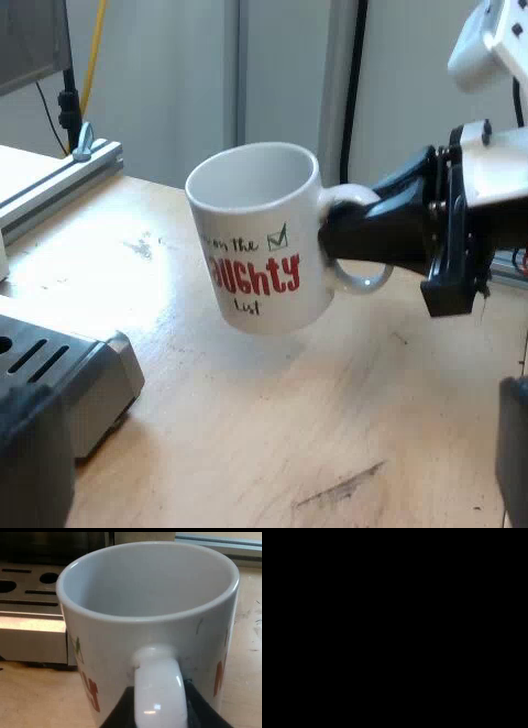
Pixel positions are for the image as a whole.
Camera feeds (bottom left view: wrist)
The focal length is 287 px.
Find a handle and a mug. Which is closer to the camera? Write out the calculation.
Handle: at (158, 700), depth ≈ 8.5 cm
Mug: at (148, 601), depth ≈ 17.4 cm
Compare the depths: 8.5 < 17.4
Closer to the camera: handle
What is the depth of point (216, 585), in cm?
14.3
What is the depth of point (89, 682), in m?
0.134
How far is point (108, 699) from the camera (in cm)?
13.1
